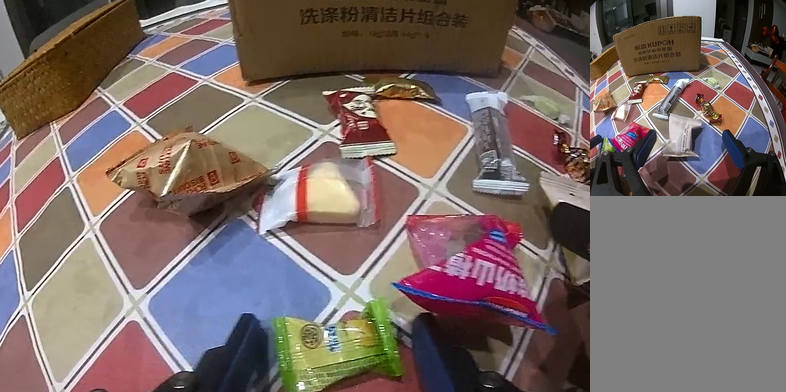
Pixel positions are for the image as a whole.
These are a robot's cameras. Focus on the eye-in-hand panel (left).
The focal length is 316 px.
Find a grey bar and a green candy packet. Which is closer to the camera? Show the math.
Grey bar: at (493, 143), depth ≈ 16.1 cm
Green candy packet: at (337, 354), depth ≈ 10.7 cm
Depths: 10.7 < 16.1
Answer: green candy packet
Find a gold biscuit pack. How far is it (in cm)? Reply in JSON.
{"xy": [186, 171], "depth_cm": 13.0}
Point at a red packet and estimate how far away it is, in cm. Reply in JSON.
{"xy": [362, 123], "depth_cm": 17.0}
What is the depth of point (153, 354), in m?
0.116
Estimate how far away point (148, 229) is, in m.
0.155
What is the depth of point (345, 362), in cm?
10.5
